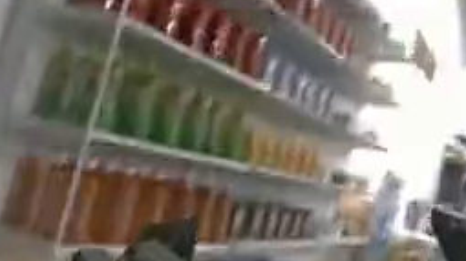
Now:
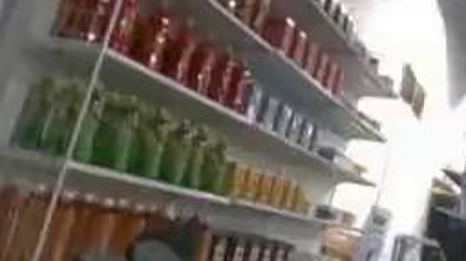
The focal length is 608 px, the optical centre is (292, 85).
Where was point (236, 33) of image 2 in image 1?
[251, 0]
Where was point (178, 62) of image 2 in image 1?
[194, 30]
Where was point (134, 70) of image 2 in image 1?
[152, 38]
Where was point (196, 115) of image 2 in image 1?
[213, 83]
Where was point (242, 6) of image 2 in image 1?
out of view
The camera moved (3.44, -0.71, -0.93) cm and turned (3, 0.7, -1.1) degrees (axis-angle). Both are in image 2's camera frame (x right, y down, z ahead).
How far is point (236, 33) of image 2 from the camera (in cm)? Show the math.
Same point in image 1: (251, 0)
Lens distortion: small
Without the rotation = (251, 0) rotated by (-3, -0.7, 1.1) degrees = (245, 31)
Disparity in x = 245 - 236 = 9 px, too small to triangulate
Estimated depth ~ 234.5 cm
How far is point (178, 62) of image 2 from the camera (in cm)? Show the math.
Same point in image 1: (194, 30)
Lens distortion: small
Without the rotation = (194, 30) rotated by (-3, -0.7, 1.1) degrees = (187, 60)
Disparity in x = 187 - 178 = 9 px, too small to triangulate
Estimated depth ~ 215.9 cm
